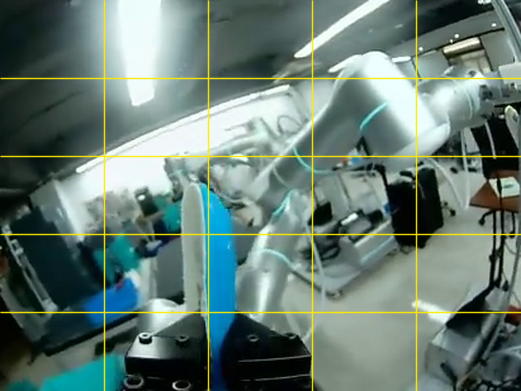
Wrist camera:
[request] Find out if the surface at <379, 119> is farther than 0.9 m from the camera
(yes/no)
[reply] No.
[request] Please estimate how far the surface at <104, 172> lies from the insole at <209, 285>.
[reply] About 5.55 m.
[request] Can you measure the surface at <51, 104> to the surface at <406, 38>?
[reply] About 7.49 m.
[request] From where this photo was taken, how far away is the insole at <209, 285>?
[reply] About 0.10 m.
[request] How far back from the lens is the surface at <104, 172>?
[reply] About 4.69 m.
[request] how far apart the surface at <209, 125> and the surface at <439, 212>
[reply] About 4.48 m.
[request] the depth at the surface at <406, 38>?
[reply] About 5.12 m.
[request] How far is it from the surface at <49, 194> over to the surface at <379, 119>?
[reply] About 5.92 m.
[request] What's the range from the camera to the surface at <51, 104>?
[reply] About 2.77 m.
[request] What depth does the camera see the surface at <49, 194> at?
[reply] About 4.26 m.
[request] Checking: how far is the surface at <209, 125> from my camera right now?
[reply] About 5.30 m.
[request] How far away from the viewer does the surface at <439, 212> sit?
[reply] About 2.02 m.
